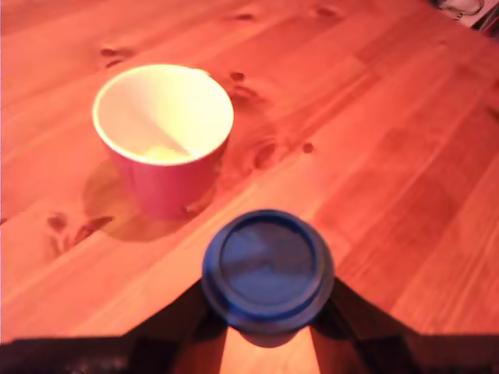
- If the wrist camera were rolled a half turn about its viewing axis before the shot, which side of the cup would the dark blue coffee capsule at pixel (269, 268) appear on, left or right? Format: JSON
- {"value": "left"}
- Which would you need a bigger bag to carry, the cup or the dark blue coffee capsule at pixel (269, 268)? Format: JSON
- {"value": "the cup"}
- Would taping a card over the right half of the image leave the cup mostly uncovered? Format: JSON
- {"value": "yes"}
- Would the dark blue coffee capsule at pixel (269, 268) fit inside a box that only just holds the cup? Format: JSON
- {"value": "yes"}
- Discarding the one that sits lower in the picture, which of the dark blue coffee capsule at pixel (269, 268) or the cup is kept? Format: JSON
- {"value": "the cup"}
